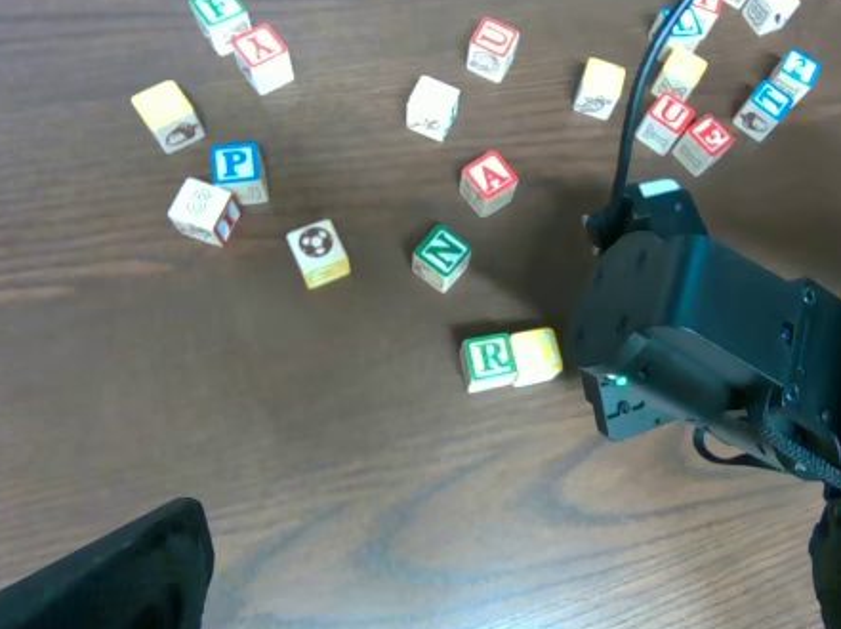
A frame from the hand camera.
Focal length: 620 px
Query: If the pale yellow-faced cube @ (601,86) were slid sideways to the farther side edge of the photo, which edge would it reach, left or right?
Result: Left.
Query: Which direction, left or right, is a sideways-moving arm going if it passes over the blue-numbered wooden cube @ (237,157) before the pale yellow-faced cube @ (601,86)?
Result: Right.
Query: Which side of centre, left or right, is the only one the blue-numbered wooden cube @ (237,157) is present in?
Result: Left.
